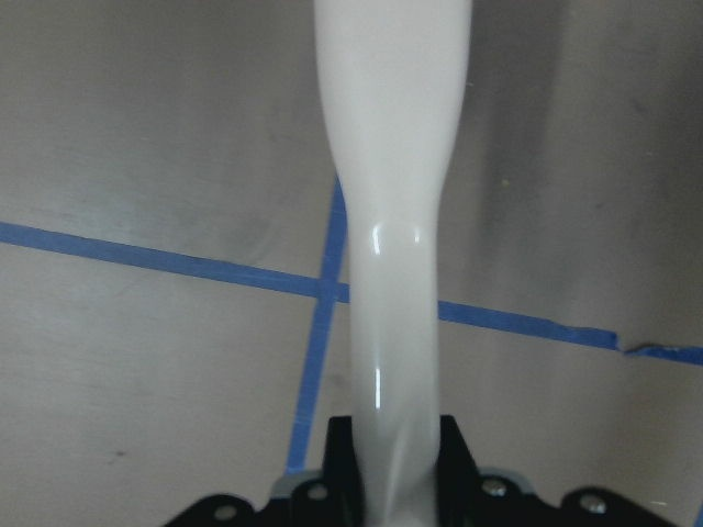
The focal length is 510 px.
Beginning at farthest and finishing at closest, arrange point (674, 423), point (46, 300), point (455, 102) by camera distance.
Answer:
point (674, 423) > point (46, 300) > point (455, 102)

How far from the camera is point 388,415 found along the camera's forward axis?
0.436ft

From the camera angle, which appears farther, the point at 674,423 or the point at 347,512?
the point at 674,423

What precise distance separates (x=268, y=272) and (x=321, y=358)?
52mm

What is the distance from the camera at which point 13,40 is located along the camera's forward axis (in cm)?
22.3

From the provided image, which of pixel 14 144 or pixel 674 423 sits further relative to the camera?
pixel 674 423

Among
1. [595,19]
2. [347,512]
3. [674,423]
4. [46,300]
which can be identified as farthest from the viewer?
[674,423]

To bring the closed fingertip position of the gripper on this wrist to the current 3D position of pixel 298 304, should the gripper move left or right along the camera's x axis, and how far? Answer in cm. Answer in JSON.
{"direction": "left", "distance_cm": 4.1}

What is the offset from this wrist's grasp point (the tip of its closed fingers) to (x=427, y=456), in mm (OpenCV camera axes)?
(8, -8, -26)

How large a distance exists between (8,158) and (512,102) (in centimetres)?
23.6

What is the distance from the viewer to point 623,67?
0.767 feet

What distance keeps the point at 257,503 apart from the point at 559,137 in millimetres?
248

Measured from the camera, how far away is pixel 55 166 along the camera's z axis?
0.236m

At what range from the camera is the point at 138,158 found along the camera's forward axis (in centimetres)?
23.6

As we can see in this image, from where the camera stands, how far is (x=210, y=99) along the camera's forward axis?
0.759 feet

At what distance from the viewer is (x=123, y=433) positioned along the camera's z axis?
0.880ft

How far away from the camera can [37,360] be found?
257 mm

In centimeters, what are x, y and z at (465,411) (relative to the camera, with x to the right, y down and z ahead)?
(5.7, 8.1, 27.1)

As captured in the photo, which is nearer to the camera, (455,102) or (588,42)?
(455,102)

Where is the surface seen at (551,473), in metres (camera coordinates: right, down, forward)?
(0.108, 0.119, 0.282)

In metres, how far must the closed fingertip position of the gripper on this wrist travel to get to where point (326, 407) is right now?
0.114

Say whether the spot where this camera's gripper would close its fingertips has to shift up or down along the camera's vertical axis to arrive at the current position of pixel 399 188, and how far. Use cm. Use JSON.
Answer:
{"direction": "up", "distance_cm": 7.9}

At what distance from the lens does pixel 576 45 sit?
0.758 ft

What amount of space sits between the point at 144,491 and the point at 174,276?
0.125 m

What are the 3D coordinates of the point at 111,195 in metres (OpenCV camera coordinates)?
(-0.117, -0.030, 0.240)

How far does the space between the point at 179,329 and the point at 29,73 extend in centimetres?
13.6

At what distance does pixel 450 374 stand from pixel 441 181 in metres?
0.154
